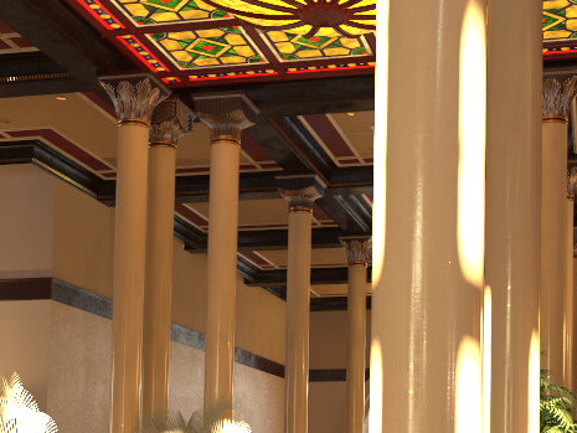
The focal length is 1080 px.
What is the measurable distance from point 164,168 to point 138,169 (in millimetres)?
838

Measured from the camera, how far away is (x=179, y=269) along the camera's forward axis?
21929mm

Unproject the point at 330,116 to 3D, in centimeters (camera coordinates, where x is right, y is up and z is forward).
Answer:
(56, 133, 1517)

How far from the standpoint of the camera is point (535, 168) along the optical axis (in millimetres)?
6762

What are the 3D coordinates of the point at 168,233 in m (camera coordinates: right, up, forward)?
(-1.47, -0.24, 13.58)

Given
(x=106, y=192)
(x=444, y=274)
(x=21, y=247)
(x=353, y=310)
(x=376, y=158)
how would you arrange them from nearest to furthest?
(x=444, y=274), (x=376, y=158), (x=21, y=247), (x=106, y=192), (x=353, y=310)

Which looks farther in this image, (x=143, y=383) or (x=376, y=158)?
(x=143, y=383)

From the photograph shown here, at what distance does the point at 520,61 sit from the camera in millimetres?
6888

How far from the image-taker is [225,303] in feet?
43.0

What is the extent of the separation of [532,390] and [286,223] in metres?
14.9

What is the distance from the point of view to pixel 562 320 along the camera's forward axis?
39.2ft

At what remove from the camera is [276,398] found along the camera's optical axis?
1093 inches

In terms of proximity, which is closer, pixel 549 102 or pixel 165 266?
pixel 549 102

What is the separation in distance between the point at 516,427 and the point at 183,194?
12.4 metres

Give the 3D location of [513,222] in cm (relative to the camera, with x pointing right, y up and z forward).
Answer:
(138, -3, 664)

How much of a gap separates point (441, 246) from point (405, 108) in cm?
44

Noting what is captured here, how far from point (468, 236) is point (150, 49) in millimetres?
10130

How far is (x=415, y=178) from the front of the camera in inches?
130

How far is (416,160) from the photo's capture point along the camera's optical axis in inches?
131

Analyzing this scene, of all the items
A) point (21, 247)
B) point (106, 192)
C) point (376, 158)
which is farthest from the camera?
point (106, 192)

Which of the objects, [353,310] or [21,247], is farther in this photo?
[353,310]

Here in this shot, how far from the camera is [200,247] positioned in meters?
22.1

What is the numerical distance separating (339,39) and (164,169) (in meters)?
2.72
